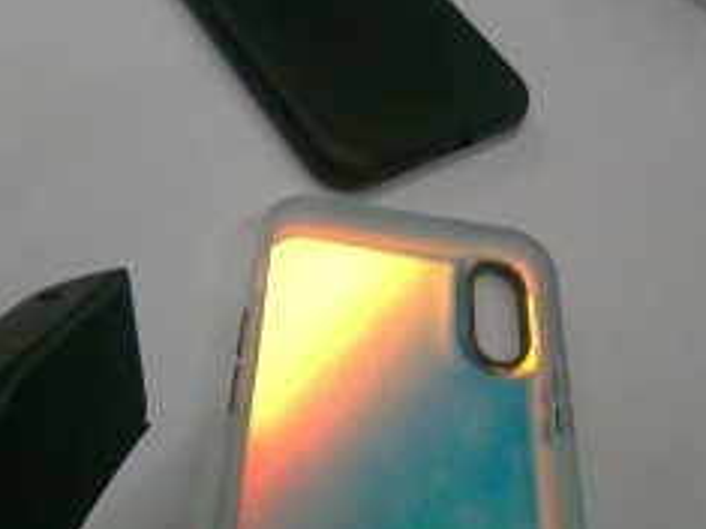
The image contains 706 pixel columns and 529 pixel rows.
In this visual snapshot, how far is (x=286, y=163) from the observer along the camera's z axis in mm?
175

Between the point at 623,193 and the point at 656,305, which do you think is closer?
the point at 656,305

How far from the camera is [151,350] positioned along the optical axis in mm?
141

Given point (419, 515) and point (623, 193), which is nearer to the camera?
point (419, 515)

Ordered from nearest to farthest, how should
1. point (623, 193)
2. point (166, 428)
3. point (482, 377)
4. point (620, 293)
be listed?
point (166, 428)
point (482, 377)
point (620, 293)
point (623, 193)

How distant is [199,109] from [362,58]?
0.159ft

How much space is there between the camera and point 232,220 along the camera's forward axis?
16.3 cm

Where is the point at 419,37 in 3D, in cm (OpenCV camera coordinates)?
(2.1, -6.9, 20.0)

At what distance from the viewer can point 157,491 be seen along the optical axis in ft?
0.417

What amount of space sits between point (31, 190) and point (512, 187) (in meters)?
0.125

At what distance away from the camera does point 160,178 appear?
16.4 centimetres

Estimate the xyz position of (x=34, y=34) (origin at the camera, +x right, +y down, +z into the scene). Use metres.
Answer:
(-0.084, -0.061, 0.180)

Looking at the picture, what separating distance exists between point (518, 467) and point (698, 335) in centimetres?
7.2

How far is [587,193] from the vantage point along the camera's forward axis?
0.638ft

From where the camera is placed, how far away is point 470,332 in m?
0.160

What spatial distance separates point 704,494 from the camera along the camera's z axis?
0.151 meters

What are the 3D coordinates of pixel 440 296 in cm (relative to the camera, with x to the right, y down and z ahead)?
(2.2, 0.8, 16.4)

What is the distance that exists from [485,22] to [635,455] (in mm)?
152

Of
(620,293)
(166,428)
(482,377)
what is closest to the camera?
(166,428)

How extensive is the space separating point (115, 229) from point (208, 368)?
0.040 m

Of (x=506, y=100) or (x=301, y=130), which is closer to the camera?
(x=301, y=130)

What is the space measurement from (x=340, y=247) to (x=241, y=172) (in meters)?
0.033

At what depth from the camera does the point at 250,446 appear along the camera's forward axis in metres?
0.135
